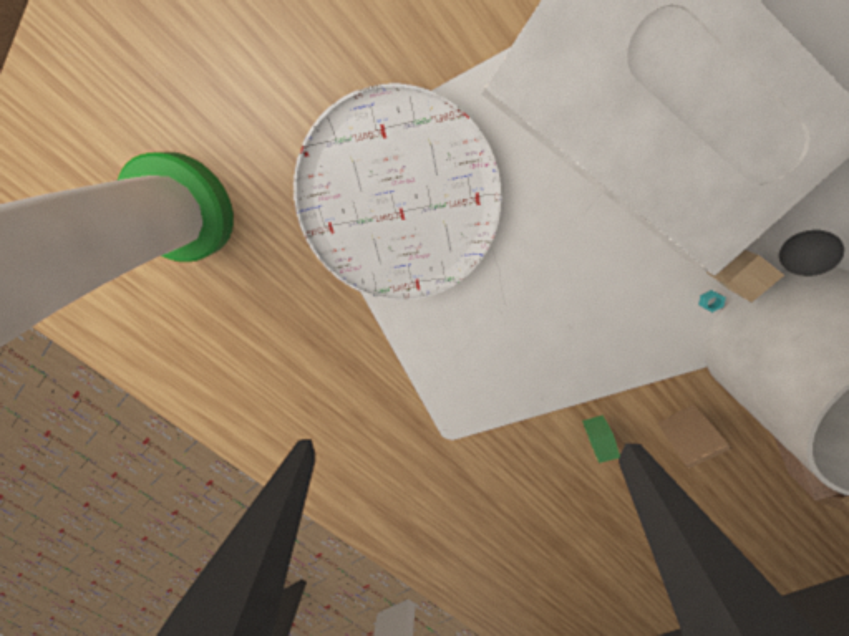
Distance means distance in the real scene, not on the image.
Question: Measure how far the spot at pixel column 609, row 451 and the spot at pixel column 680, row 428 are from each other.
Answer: 70 millimetres

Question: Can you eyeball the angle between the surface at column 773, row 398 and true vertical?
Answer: 0°

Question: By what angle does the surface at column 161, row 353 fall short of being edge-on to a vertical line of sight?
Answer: 90°

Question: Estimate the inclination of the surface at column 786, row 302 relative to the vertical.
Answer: 0°

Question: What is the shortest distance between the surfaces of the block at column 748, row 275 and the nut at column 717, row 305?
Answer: 6 millimetres

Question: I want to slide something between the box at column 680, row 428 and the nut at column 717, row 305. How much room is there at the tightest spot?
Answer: 105 millimetres

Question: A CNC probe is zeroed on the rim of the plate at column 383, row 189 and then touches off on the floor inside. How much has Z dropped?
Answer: 10 millimetres

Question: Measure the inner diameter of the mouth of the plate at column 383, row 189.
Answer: 163 millimetres

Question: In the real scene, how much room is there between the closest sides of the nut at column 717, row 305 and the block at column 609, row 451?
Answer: 138 millimetres

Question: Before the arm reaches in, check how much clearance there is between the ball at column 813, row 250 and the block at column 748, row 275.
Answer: 7 millimetres

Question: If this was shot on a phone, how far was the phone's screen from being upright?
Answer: 64°

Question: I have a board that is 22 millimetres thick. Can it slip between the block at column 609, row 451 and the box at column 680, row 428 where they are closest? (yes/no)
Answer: Yes

